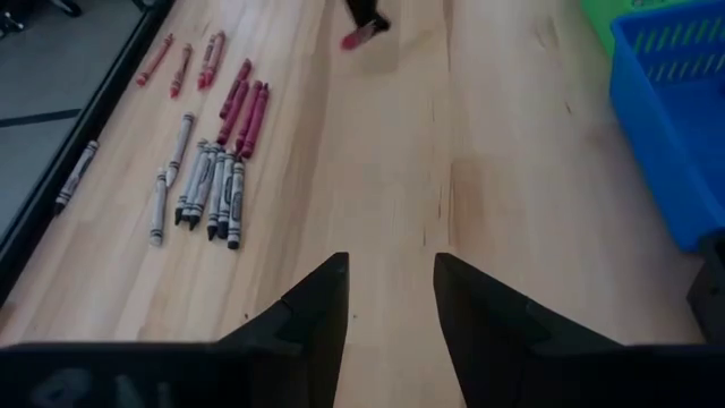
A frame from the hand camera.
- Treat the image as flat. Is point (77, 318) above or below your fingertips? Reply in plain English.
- In the image, point (77, 318) is below the fingertips.
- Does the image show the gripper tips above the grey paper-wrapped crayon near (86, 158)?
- No.
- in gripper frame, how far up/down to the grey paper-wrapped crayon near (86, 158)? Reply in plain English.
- The gripper's vertical error to the grey paper-wrapped crayon near (86, 158), expressed in its own frame, is 2.7 centimeters down.
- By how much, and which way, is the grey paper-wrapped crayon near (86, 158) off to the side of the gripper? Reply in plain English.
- The lateral offset of the grey paper-wrapped crayon near (86, 158) from the gripper fingertips is 30.8 centimeters left.
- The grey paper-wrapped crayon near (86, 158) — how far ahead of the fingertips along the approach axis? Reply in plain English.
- For the fingertips to be even with the grey paper-wrapped crayon near (86, 158), the arm must advance 28.4 centimeters.
